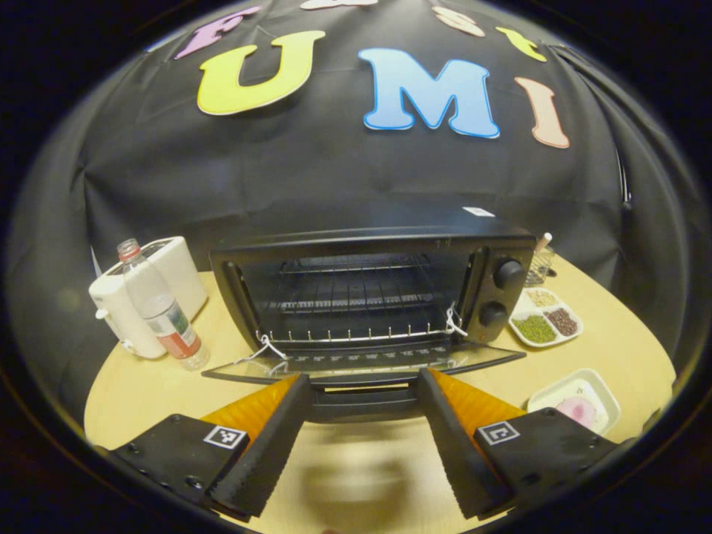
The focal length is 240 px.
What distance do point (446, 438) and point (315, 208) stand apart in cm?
32.2

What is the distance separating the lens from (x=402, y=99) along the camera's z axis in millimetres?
395

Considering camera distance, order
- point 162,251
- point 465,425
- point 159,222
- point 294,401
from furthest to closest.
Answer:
point 159,222, point 162,251, point 294,401, point 465,425

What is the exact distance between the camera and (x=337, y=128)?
0.427 metres

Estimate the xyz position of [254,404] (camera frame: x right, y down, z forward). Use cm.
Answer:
(-5.3, 8.0, 9.4)

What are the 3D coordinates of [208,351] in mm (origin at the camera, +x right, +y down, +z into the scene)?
(-247, 156, 314)

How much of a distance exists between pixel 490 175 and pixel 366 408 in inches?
24.17

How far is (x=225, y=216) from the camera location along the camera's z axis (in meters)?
0.503

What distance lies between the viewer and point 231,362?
298 millimetres

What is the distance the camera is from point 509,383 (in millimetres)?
230

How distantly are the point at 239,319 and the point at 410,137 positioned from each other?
51.1cm

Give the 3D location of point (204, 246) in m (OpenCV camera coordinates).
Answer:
(-0.407, -0.065, 0.541)

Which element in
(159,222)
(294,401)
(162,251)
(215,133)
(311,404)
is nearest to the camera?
(294,401)

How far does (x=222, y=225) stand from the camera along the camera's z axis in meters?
0.514

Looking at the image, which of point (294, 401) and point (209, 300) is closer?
point (294, 401)

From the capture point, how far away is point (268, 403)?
0.099 meters

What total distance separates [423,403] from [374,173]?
1.606 feet

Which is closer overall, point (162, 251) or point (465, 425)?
point (465, 425)

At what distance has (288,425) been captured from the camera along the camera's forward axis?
0.088 m

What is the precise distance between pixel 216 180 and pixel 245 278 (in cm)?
38.4

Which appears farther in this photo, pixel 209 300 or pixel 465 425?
pixel 209 300

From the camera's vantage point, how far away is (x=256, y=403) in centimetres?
9.6

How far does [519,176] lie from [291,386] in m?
0.705
